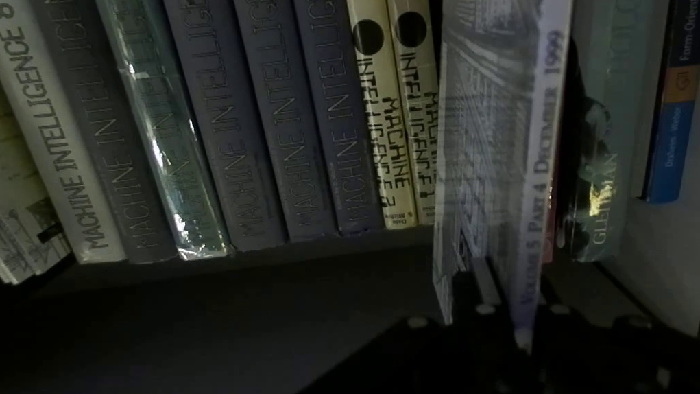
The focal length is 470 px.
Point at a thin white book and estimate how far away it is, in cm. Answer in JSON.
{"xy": [11, 33], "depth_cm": 30.8}
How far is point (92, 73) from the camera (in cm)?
31.9
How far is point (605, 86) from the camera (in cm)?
30.2
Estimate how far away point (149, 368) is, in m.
0.411
